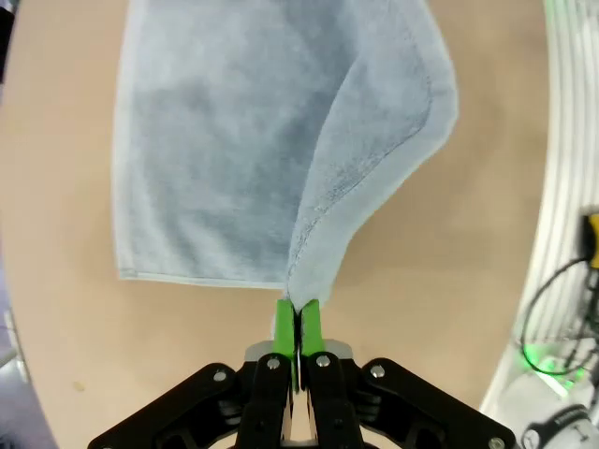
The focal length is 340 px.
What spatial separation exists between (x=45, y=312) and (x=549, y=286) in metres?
0.712

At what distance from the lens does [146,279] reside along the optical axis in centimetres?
30.1

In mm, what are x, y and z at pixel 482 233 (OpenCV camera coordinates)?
(167, 3, 279)

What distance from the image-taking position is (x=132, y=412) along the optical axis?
344 mm

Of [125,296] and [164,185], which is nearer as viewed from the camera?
[164,185]

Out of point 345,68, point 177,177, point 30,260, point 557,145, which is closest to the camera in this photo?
point 345,68

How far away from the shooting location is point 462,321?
0.980 ft

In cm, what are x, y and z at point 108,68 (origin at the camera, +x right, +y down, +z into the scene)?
(-17.9, -15.2, 25.8)

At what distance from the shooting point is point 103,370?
1.087ft

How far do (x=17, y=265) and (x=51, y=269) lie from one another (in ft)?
0.213

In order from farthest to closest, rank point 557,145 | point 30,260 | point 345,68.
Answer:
point 557,145 > point 30,260 > point 345,68

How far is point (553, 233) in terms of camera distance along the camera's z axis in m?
0.413

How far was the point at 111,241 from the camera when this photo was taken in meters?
0.295

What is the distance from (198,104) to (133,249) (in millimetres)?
147

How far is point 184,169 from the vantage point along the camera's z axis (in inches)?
10.88

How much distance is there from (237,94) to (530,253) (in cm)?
31.0

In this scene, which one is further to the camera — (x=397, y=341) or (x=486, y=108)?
(x=397, y=341)

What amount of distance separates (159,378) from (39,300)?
6.92 inches

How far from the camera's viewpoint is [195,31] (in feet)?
0.816

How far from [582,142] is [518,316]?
29.4 cm

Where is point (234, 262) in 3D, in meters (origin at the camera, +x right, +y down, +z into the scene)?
(-0.056, 0.028, 0.293)

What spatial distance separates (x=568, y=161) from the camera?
0.388 m
